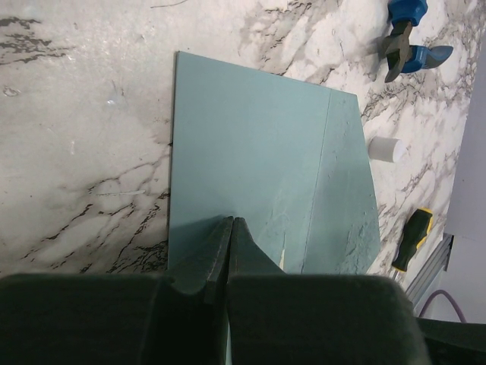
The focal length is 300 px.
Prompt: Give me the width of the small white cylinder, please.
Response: Approximately 0.02 m.

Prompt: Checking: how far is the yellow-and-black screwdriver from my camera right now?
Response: Approximately 0.36 m.

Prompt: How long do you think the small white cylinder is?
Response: Approximately 0.03 m.

